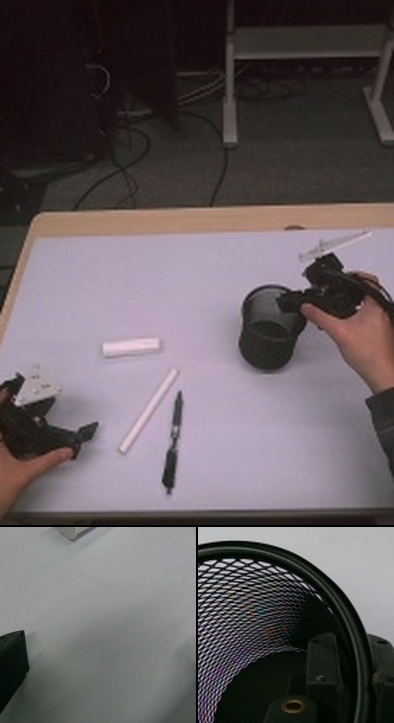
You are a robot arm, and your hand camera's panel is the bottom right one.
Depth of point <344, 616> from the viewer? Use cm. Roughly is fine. approx. 9 cm
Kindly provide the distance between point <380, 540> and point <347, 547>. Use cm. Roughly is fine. approx. 3 cm
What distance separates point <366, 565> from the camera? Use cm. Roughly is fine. approx. 24 cm
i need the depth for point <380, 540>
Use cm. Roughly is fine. approx. 25 cm
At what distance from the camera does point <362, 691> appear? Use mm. approx. 81 mm
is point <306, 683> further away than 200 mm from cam no
